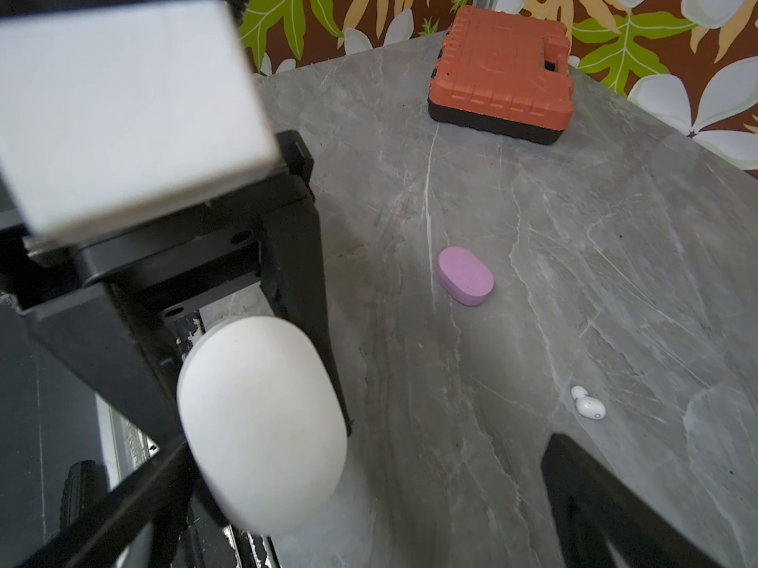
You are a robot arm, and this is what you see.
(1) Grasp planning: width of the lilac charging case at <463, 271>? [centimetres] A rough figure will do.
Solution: 6 centimetres
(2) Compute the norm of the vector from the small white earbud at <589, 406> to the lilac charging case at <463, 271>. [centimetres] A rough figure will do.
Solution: 14 centimetres
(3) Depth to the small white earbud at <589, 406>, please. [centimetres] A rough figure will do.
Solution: 28 centimetres
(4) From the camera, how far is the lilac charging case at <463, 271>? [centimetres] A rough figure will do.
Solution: 34 centimetres
